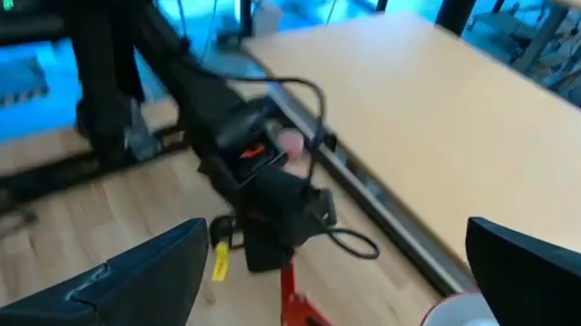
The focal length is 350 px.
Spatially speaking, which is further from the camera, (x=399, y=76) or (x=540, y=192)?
(x=399, y=76)

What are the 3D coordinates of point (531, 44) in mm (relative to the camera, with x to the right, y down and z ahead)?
(1672, -820, 2367)

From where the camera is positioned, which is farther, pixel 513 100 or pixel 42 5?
pixel 513 100

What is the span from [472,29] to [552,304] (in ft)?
13.15

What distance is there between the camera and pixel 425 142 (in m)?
0.85

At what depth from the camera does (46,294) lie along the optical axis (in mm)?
63

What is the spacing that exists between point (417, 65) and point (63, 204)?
3.329 feet

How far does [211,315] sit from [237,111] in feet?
1.10

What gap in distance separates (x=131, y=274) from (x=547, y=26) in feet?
9.59

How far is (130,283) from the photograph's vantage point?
0.224 feet

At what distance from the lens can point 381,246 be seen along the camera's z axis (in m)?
0.64

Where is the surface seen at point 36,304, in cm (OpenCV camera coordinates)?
(-4.2, 2.4, 5.9)

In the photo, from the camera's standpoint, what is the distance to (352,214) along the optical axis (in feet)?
2.25

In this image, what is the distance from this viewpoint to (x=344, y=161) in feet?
2.62

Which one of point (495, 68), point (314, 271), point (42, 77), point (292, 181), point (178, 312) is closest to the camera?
point (178, 312)

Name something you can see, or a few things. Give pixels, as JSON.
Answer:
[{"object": "small pink ball", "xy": [289, 142]}]

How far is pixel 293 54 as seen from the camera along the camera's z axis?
108.6 cm

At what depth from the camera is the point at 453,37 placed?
4.174ft
